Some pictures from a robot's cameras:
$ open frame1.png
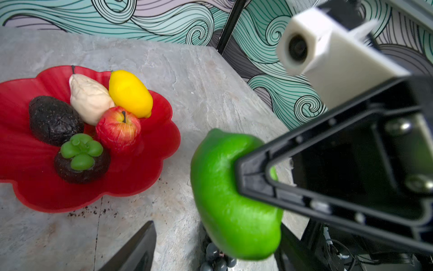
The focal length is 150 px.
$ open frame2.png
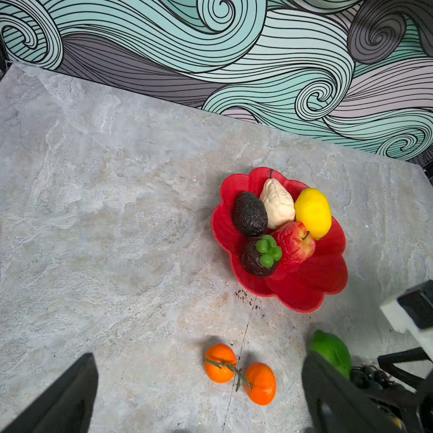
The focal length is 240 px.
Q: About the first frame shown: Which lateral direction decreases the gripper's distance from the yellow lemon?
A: Left.
